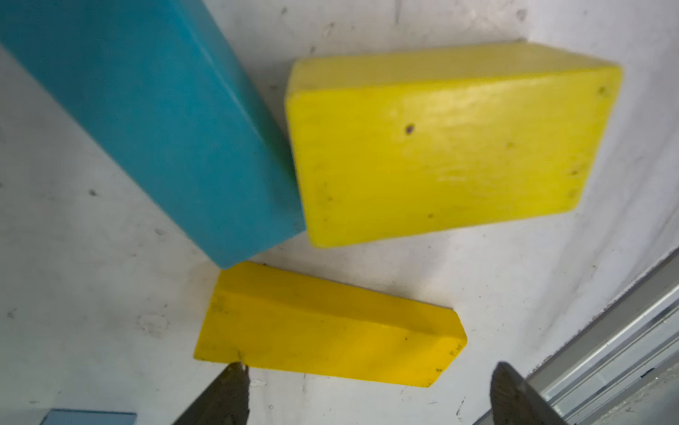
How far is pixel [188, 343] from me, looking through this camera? Roughly 11.8 centimeters
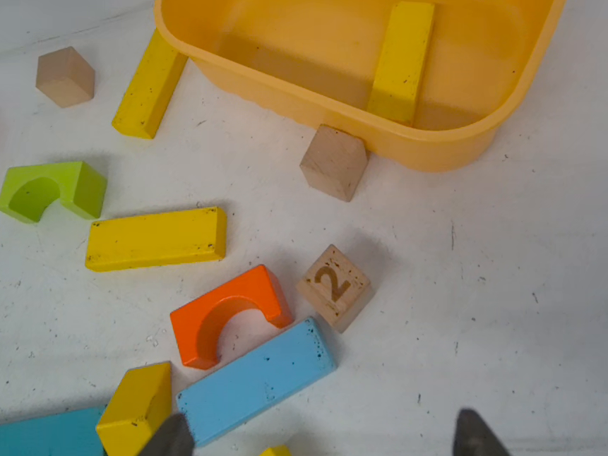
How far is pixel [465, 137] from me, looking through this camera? Roughly 22.9 centimeters
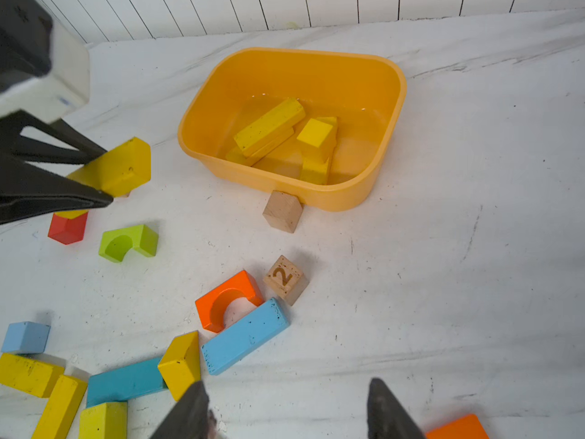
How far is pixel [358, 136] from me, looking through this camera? Roughly 37.3 centimeters
